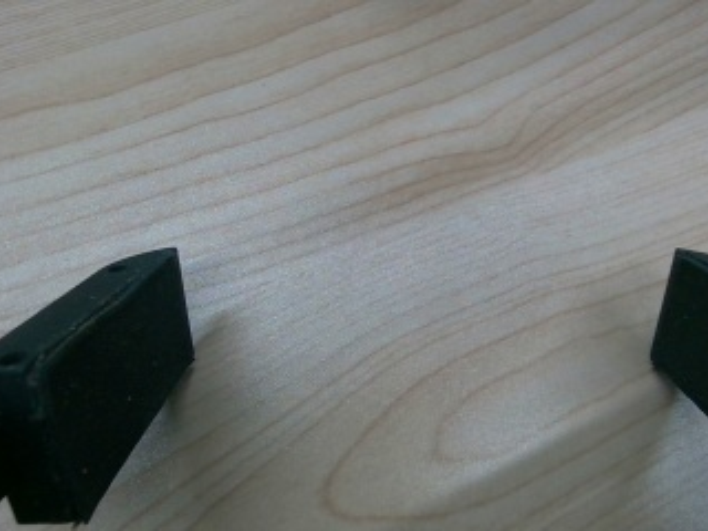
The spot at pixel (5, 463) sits 5 centimetres from the camera.
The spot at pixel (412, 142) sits 12 centimetres from the camera.
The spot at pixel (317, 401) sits 9 centimetres from the camera.
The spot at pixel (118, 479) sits 9 centimetres from the camera.
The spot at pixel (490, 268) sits 10 centimetres from the camera.
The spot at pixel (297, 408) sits 9 centimetres from the camera.
